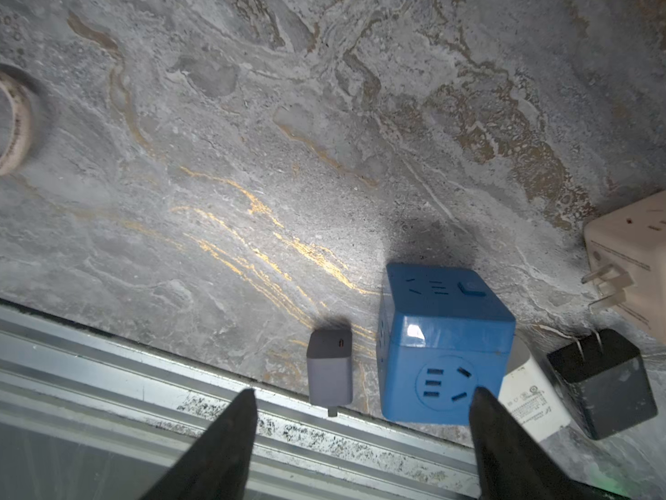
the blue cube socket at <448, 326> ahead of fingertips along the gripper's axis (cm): 4.8
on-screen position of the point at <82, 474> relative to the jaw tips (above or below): below
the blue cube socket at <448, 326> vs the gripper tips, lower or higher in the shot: higher
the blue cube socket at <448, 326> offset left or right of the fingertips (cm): 3.7 to the right
